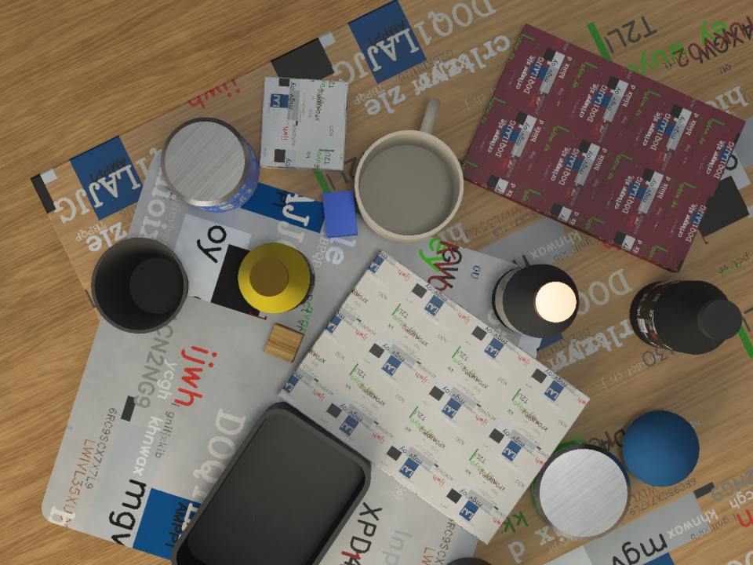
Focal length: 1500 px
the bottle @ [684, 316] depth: 117 cm
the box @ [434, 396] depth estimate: 129 cm
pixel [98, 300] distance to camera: 124 cm
